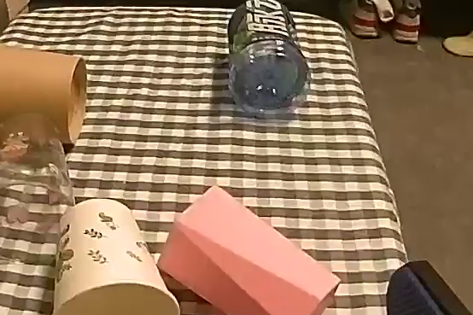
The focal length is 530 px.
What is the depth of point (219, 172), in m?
0.415
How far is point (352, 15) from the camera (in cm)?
156.1
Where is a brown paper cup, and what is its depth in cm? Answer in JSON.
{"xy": [7, 79], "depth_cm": 40.0}
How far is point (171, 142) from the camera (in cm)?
44.4
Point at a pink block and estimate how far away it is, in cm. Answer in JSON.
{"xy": [224, 253], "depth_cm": 28.8}
